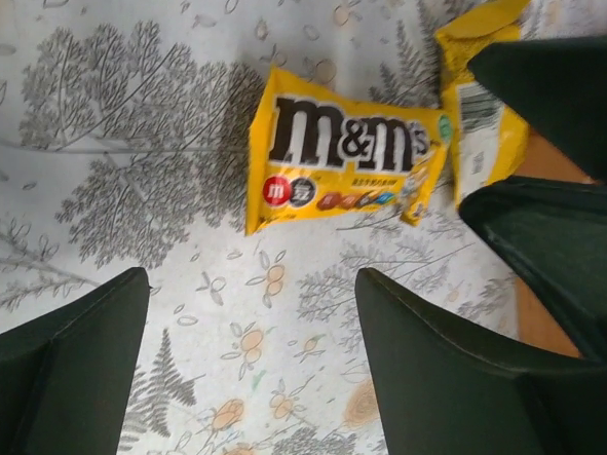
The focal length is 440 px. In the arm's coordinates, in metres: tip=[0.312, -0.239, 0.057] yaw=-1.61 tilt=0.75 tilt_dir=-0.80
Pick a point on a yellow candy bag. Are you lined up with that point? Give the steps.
Yellow candy bag: pixel (346, 155)
Spot straight below the gripper: (197, 230)
Offset right in the image ≈ 0.056 m
Offset up in the image ≈ 0.030 m
Image right, in the arm's axes = (cos(yaw), sin(yaw)) = (cos(-1.61), sin(-1.61)) = (-0.039, -0.999)
Image up, in the arm's axes = (-sin(yaw), cos(yaw)) = (0.999, -0.039)
Move = offset right * image right + offset up * image up = 0.056 * (-0.039, -0.999) + 0.030 * (0.999, -0.039) = (0.028, -0.057) m
Goal = tip + move = (0.312, -0.239) + (0.028, -0.057) = (0.340, -0.296) m
Length of the move = sqrt(0.028^2 + (-0.057)^2) = 0.064 m
Lined up (within 0.02 m)? 0.064 >= 0.02, so no
